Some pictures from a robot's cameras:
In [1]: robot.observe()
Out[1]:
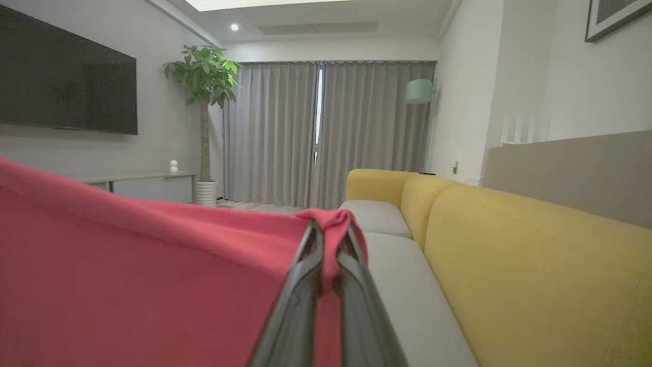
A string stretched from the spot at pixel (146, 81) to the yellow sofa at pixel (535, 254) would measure 3.3 m.
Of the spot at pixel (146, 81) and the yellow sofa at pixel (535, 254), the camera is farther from the spot at pixel (146, 81).
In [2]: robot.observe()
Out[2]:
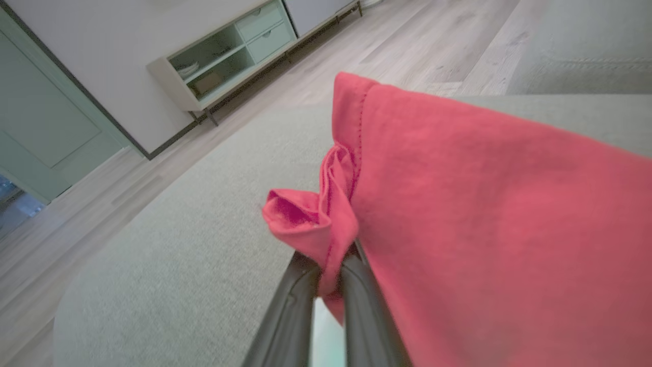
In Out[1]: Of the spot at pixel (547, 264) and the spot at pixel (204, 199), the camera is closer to the spot at pixel (547, 264).
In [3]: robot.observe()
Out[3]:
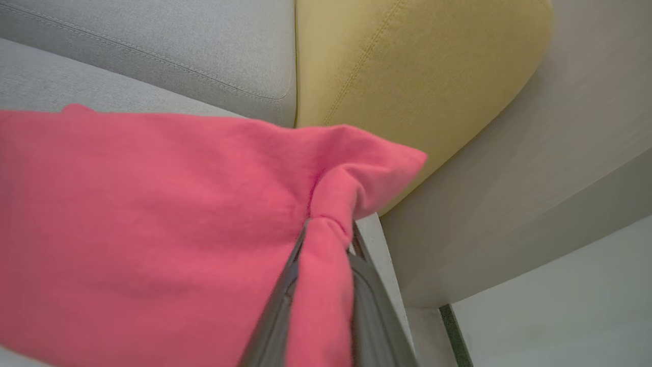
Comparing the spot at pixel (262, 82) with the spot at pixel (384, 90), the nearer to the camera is the spot at pixel (384, 90).
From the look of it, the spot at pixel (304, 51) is 0.6 m from the camera.
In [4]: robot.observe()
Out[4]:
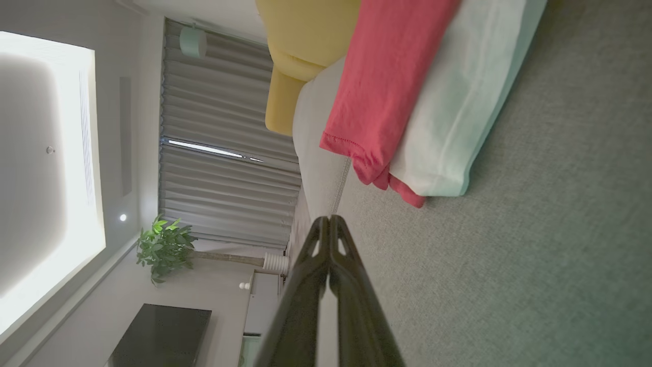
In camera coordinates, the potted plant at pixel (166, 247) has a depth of 3.0 m.
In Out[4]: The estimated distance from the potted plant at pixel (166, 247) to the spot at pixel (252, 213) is 1.3 m.
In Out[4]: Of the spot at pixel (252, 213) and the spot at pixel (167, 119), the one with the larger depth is the spot at pixel (252, 213).
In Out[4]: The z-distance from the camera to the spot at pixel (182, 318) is 2.6 m.
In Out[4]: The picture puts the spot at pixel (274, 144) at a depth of 3.6 m.
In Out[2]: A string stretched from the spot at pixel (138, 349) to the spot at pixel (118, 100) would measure 2.1 m.
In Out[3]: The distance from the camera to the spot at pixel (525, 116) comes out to 0.4 m.
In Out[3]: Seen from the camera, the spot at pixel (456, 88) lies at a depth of 0.4 m.
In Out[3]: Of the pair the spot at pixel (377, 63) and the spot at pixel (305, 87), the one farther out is the spot at pixel (305, 87).
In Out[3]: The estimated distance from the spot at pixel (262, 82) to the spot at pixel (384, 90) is 0.2 m.
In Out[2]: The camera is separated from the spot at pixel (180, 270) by 0.2 m.
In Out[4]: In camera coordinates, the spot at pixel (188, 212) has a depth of 3.8 m.
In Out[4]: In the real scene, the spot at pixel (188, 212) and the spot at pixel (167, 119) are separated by 1.4 m, point to point.
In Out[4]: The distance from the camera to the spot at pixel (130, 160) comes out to 3.3 m.
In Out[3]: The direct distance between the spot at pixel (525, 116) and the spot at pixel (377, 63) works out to 0.3 m.
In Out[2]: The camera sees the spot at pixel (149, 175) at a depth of 1.7 m.
